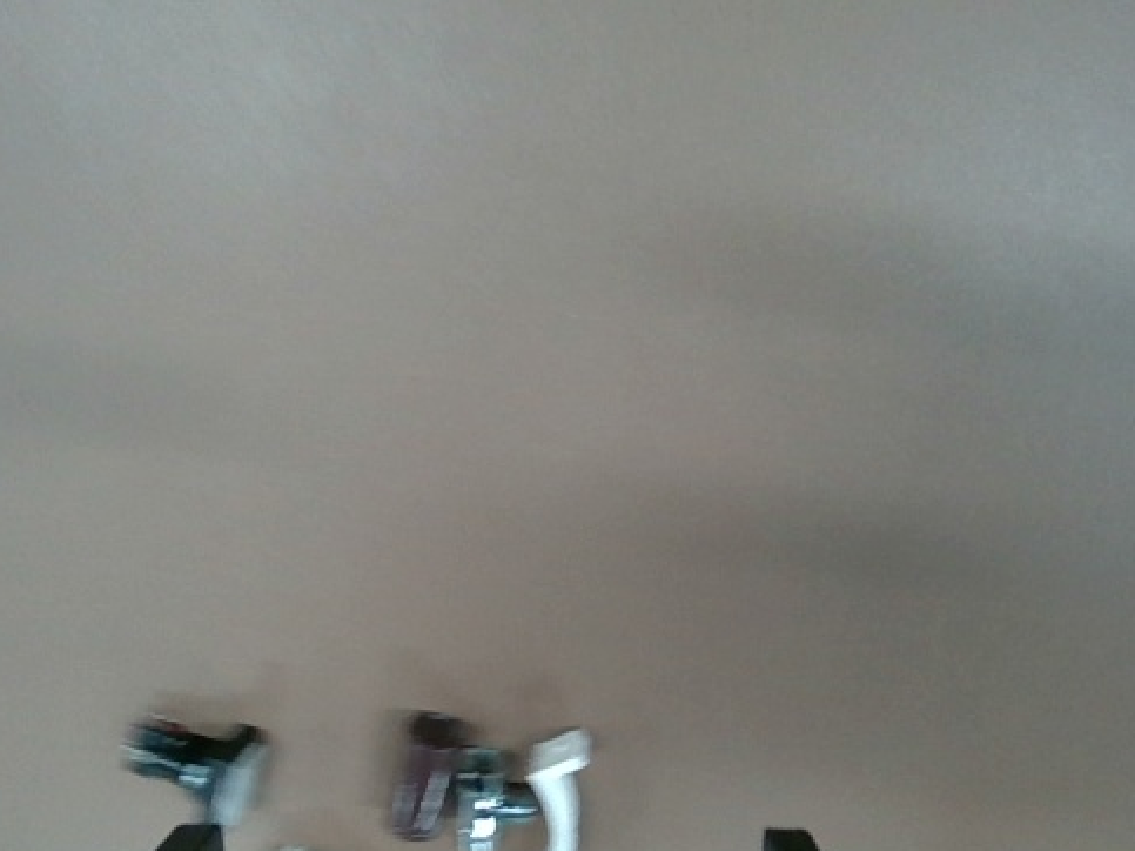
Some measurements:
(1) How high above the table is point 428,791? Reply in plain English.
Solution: Its height is 24mm.
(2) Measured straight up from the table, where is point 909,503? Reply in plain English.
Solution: Its height is 0mm.
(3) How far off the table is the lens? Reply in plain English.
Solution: It's 391mm up.
